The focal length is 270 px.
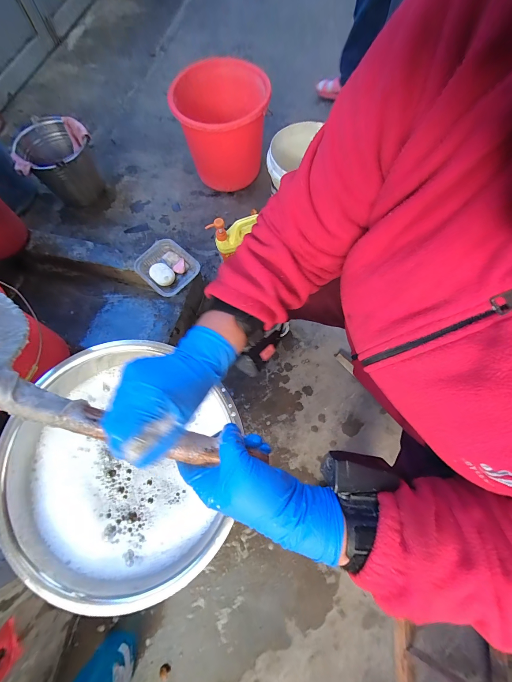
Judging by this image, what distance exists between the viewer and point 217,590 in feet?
2.23

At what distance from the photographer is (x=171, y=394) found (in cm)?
25.7

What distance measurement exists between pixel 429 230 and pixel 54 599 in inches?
25.00

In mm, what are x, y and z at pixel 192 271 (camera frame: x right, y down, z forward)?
(-193, -209, 820)

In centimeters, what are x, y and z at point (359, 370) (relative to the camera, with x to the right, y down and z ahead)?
(16.6, 4.7, 43.6)

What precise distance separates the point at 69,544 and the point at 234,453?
38.6cm

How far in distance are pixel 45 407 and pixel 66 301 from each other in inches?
30.72

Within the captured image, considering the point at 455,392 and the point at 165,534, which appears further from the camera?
the point at 165,534

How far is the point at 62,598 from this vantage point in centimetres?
38.4

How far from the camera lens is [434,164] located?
0.17m

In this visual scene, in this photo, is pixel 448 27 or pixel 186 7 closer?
pixel 448 27

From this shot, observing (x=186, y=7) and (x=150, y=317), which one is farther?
(x=186, y=7)

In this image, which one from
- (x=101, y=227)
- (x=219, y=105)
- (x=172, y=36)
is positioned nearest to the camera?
(x=219, y=105)

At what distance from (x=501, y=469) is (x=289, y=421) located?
2.063 feet

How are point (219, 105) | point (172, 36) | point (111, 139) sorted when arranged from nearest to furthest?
point (219, 105), point (111, 139), point (172, 36)

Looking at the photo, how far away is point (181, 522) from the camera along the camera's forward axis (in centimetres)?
44.8

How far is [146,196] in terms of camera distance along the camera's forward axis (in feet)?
3.67

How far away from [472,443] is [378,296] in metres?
0.14

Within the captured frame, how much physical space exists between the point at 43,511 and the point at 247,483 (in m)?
0.43

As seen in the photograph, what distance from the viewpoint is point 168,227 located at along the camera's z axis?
105.8cm

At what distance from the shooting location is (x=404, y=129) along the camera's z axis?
0.18 m

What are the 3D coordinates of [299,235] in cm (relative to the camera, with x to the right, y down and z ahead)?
(4.8, -11.6, 29.9)

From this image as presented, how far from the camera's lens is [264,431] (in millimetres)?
801
